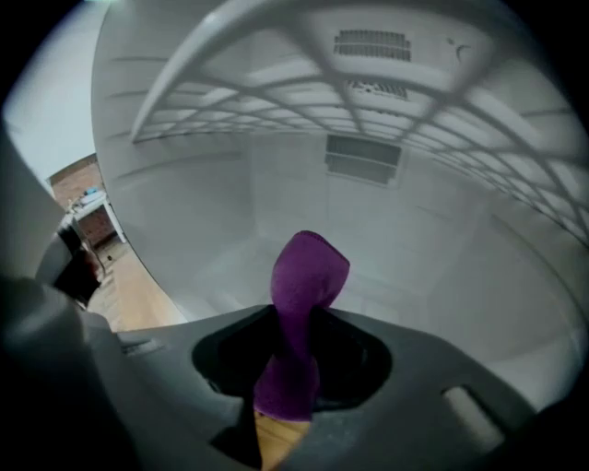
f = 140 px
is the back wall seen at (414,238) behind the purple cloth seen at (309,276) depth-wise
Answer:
Yes
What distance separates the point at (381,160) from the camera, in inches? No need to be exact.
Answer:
It's roughly 5 in from the lens.
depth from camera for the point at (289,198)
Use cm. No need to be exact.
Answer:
Looks like 22 cm.
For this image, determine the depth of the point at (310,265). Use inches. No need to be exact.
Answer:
Its depth is about 4 in.
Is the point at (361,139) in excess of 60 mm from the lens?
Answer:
Yes
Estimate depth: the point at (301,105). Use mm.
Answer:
It's 73 mm away.
